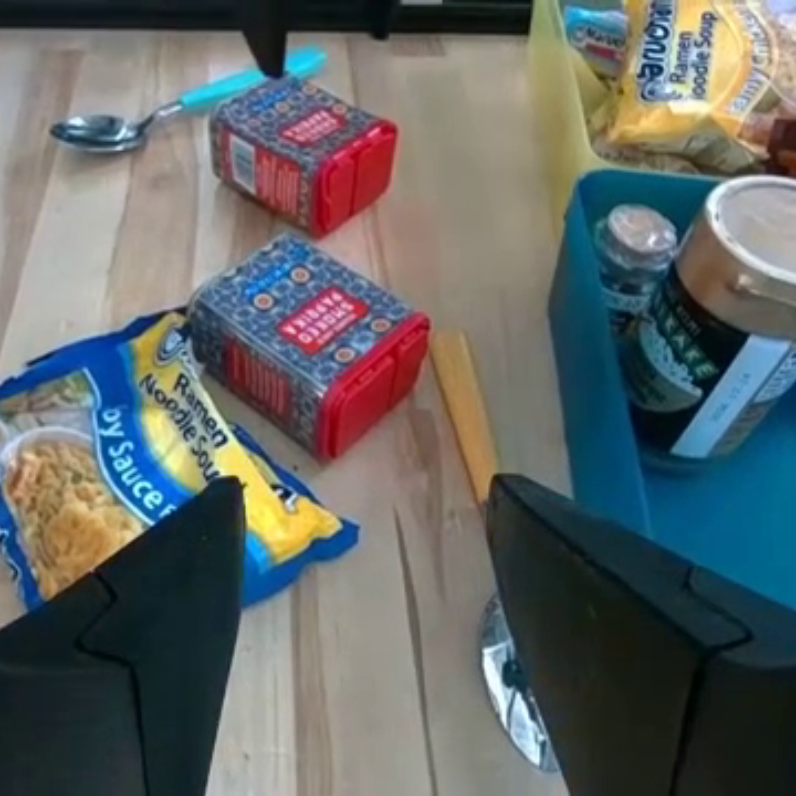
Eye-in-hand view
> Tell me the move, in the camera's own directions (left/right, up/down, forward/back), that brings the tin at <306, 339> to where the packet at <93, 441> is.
80 millimetres to the left, 40 millimetres down, 16 millimetres back
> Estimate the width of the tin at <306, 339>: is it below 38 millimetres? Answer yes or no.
No
